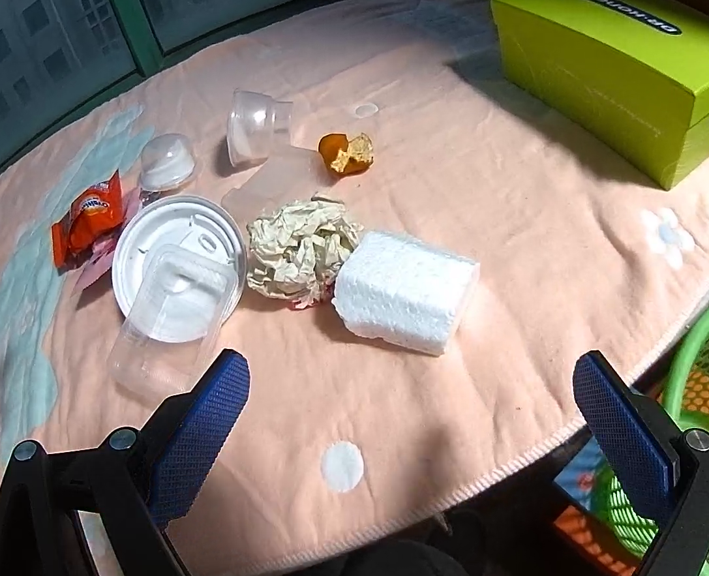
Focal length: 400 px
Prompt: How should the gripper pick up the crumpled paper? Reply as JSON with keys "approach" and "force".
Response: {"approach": "come down from above and close the fingers around the middle of the wad", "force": "light, since it squashes easily"}

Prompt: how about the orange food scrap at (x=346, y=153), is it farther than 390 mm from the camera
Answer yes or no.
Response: No.

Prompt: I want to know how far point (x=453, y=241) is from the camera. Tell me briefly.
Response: Point (x=453, y=241) appears at a camera distance of 238 mm.

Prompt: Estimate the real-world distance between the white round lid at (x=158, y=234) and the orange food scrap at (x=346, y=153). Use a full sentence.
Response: The distance separating the white round lid at (x=158, y=234) and the orange food scrap at (x=346, y=153) is roughly 147 mm.

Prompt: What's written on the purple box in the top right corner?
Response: The box is lime green, not purple; its label is cut off and hard to read.

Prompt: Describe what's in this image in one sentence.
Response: A gripper with two blue-padded fingers faces a pink cloth scattered with clear plastic containers, a white lid, crumpled paper, a white foam block, a piece of orange peel and a red wrapper, with a green box at the back.

